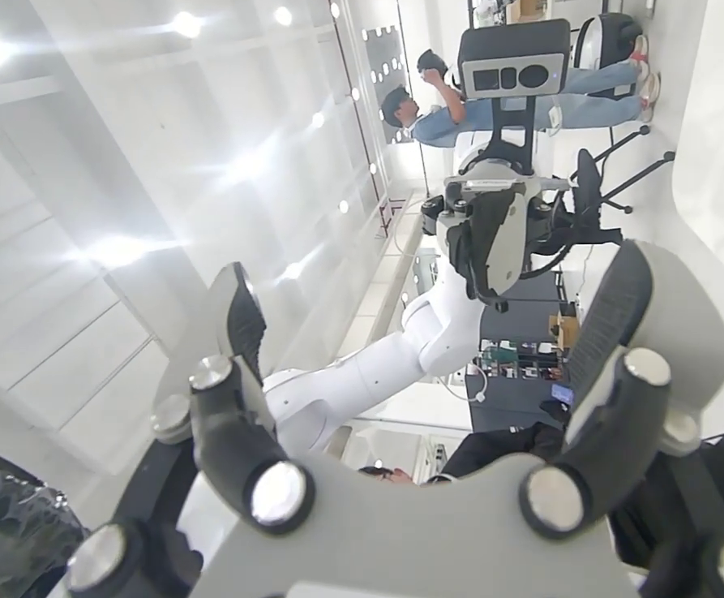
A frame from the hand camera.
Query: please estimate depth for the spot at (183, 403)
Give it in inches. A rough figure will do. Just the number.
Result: 3
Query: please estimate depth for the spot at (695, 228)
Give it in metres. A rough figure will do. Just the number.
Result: 0.30
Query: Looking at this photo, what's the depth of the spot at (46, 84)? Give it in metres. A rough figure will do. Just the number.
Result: 3.01
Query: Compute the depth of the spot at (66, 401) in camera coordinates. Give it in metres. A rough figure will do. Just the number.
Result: 3.57
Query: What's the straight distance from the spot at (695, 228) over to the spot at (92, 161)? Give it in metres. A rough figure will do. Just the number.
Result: 4.14
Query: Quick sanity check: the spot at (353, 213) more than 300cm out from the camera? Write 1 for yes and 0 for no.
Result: 1
